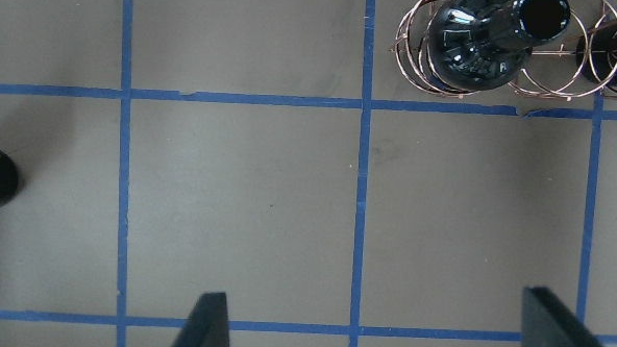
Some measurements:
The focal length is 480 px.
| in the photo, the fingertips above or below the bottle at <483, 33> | below |
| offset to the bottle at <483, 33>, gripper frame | 3.0 inches right, then 3.9 inches up, then 5.6 inches forward |
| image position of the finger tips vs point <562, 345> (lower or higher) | higher |
